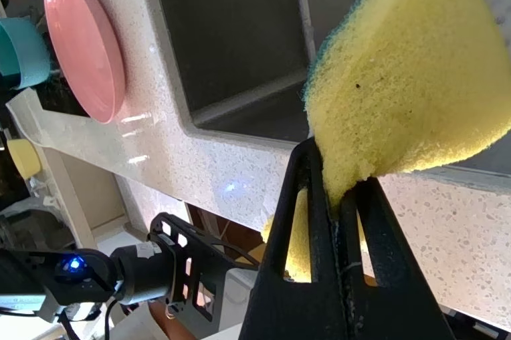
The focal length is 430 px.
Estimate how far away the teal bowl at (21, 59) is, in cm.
65.1
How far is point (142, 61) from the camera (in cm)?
52.0
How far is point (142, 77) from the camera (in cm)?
53.7
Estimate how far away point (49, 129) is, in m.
1.01
